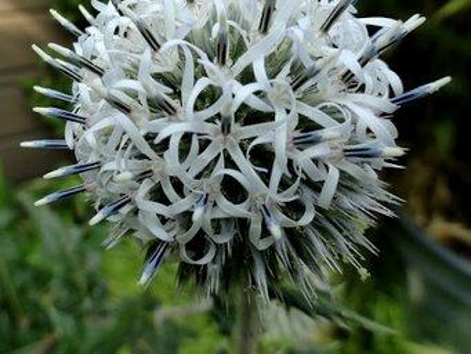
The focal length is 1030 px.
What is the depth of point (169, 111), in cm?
12.8
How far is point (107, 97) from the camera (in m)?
0.128
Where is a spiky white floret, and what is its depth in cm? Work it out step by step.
Position in the image: (232, 111)
Opposite edges: (54, 11), (377, 215)
Span in pixels = √((377 − 54)² + (215 − 11)²) = 382 px
Real span ≈ 4.8 cm
Depth = focal length × real span / span in pixels = 1030 × 4.8 / 382 = 12.9 cm
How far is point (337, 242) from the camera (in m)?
0.133
